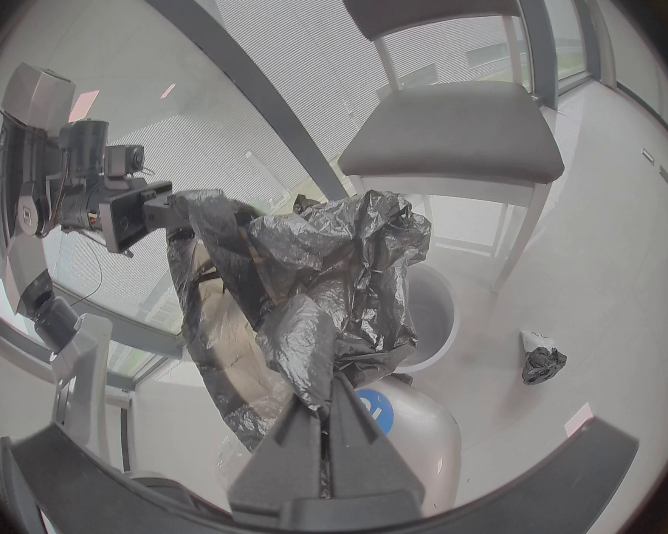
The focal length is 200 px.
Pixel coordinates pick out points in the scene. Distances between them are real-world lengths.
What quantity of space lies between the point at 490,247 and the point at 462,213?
0.17 m

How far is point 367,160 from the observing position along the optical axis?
307mm

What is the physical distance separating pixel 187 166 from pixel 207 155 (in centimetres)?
9.5

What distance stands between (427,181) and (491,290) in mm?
430

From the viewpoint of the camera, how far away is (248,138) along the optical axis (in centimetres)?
55.3

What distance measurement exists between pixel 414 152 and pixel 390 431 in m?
0.44

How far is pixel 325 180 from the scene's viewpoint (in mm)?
592

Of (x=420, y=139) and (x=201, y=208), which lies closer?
(x=201, y=208)

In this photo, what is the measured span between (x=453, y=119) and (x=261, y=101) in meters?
0.42

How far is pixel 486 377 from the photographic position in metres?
0.40

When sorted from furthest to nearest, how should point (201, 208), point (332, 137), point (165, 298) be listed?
point (165, 298) → point (332, 137) → point (201, 208)

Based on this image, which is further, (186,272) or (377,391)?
(377,391)

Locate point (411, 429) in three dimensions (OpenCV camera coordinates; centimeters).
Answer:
(13.2, 26.5, 25.3)

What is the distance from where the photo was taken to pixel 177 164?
527 millimetres

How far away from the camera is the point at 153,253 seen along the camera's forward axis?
0.71 metres

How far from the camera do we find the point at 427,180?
277 mm

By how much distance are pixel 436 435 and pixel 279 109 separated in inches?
29.85

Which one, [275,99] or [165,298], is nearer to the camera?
[275,99]

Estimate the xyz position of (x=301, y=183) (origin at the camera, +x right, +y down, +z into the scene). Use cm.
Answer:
(-12.6, -33.6, 74.5)

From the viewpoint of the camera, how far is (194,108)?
0.41 metres

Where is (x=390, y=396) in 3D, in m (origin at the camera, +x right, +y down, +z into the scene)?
(0.103, 0.229, 0.302)

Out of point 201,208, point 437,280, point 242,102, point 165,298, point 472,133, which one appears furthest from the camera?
point 165,298

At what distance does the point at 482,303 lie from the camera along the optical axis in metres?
0.49
